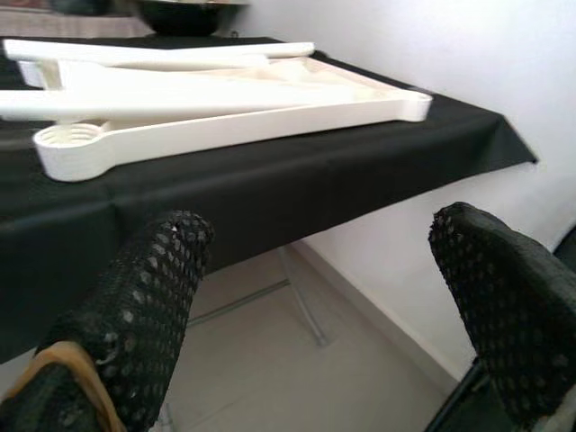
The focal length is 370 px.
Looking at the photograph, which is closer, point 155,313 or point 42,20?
point 155,313

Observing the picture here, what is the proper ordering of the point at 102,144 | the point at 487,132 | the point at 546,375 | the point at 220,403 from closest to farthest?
1. the point at 546,375
2. the point at 102,144
3. the point at 487,132
4. the point at 220,403

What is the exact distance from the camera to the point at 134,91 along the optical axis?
1.182 feet

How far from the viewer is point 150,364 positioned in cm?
6.6

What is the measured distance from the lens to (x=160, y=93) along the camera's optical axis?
369 mm

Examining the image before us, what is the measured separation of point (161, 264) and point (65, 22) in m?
1.39

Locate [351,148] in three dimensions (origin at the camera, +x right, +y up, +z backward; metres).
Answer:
(0.076, 0.078, -0.443)

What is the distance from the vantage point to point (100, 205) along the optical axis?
0.30 metres

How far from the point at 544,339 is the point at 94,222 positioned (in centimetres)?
31.6

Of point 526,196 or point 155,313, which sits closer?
point 155,313

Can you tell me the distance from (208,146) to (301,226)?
13.9 centimetres

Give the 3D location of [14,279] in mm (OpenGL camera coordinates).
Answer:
(-213, -51, -286)

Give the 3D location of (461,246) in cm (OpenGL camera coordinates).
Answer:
(4.0, -0.8, -8.5)

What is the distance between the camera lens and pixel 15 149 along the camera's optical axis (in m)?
0.36

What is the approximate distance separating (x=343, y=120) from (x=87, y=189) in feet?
1.03

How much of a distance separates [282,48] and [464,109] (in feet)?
1.16

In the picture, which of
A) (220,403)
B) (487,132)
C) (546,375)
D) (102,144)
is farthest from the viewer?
(220,403)

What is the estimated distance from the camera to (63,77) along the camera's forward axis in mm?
335

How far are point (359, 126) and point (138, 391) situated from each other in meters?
0.49

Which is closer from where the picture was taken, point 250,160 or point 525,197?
point 250,160

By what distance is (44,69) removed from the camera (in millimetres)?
492

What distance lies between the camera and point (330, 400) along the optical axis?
2.837 ft

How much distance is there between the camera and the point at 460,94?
67.2cm
